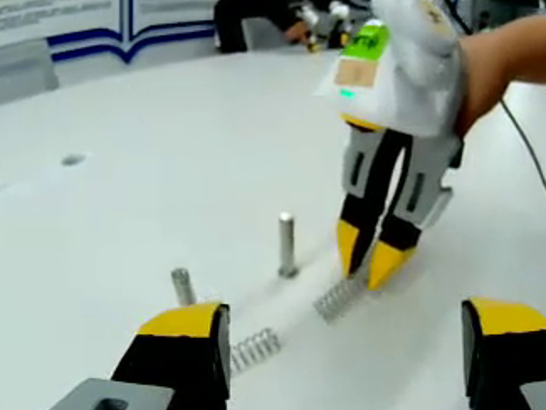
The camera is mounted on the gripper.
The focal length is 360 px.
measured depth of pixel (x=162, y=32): 84 in
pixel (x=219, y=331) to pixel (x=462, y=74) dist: 7 in
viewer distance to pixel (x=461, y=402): 7 in
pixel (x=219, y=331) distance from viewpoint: 4 in
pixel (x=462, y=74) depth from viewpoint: 7 in
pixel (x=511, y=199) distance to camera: 15 in
